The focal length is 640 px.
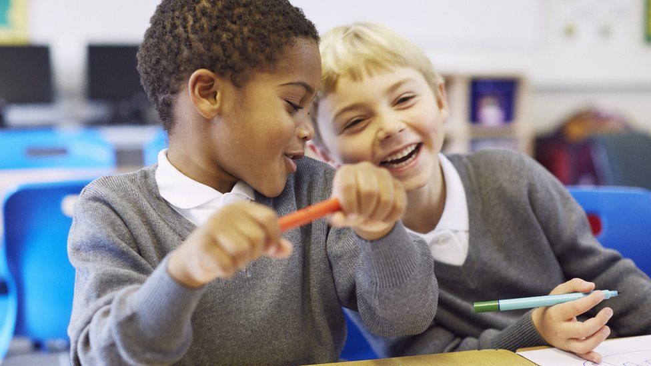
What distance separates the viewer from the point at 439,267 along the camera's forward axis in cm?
107

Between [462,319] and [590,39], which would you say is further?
[590,39]

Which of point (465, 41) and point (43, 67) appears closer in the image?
point (43, 67)

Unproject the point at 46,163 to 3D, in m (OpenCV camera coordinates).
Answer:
(-1.13, -0.08, 2.58)

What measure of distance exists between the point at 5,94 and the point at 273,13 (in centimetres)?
368

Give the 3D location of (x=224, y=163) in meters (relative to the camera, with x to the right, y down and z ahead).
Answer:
(-0.13, -0.03, 0.83)

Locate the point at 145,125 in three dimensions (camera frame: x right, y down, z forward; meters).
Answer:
(-1.12, -0.36, 3.95)

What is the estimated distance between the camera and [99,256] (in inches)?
27.9

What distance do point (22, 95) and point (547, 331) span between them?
3909 mm

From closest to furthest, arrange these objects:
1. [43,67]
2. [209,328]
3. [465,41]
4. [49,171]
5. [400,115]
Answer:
[209,328] → [400,115] → [49,171] → [43,67] → [465,41]

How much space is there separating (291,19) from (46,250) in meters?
0.86

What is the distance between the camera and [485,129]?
4457mm

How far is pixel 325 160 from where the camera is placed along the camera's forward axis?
1.22 metres

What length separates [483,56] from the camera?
4.79 meters

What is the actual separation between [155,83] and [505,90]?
4009 millimetres

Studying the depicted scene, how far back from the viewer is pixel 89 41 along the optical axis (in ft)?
13.6

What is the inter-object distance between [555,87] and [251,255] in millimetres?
4761

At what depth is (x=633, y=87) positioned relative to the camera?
4902mm

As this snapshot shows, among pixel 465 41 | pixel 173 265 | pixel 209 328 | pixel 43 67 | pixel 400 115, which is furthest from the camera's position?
pixel 465 41

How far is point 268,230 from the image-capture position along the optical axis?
0.53 m

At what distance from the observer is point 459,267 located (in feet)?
3.46

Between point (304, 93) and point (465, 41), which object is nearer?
point (304, 93)

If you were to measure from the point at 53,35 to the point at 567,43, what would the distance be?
366cm
